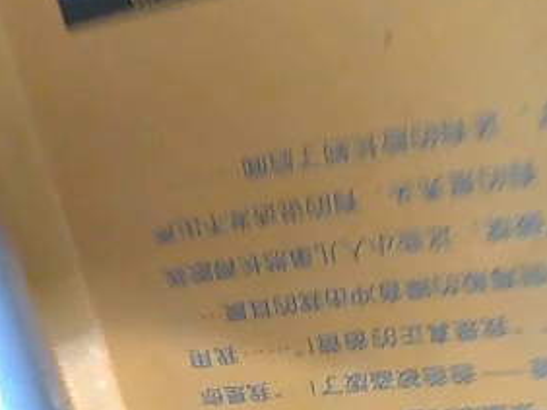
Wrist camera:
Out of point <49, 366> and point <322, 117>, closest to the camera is point <322, 117>.
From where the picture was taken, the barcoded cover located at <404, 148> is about 4.2 inches away.
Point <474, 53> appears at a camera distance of 4.0 inches.
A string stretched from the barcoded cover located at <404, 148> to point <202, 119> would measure 1.1 inches.
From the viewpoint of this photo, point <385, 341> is 4.7 inches away.
